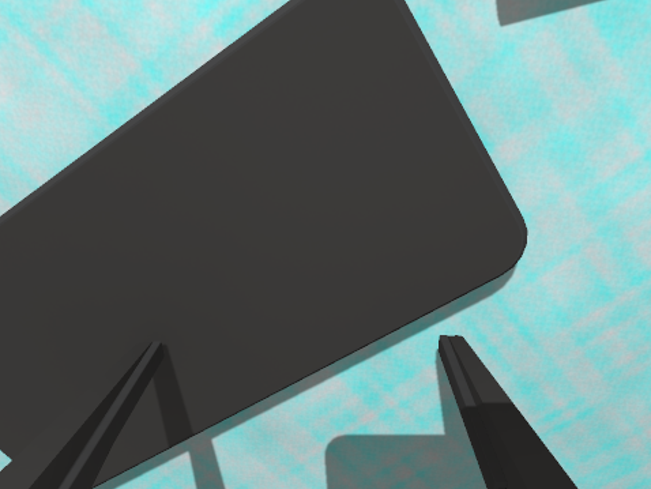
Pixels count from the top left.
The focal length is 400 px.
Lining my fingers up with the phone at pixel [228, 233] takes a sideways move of 1.6 cm left.
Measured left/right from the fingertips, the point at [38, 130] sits 6.0 cm left.
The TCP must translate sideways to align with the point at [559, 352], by 6.9 cm right.
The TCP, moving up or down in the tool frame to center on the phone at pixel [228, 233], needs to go 3.0 cm up.
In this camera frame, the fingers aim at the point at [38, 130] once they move up.
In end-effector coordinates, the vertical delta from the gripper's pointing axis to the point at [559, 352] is 0.8 cm down.
